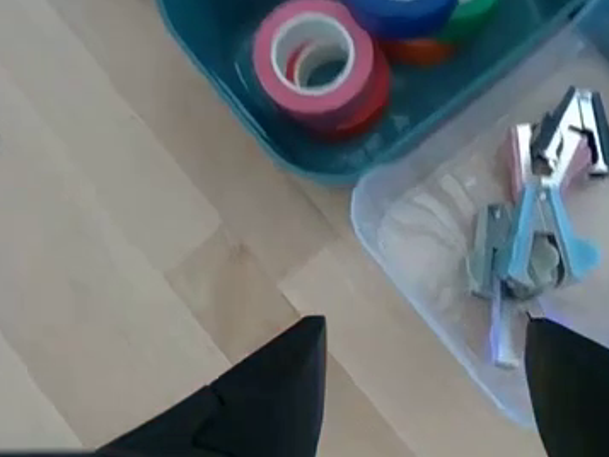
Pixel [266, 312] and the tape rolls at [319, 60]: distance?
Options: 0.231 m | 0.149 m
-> 0.149 m
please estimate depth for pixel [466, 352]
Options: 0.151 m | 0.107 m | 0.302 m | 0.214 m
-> 0.302 m
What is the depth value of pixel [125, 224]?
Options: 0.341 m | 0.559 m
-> 0.341 m
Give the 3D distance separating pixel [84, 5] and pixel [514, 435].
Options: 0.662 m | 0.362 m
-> 0.362 m
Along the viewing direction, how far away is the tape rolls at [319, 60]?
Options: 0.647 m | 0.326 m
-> 0.326 m
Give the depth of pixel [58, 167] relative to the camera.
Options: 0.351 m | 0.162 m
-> 0.351 m
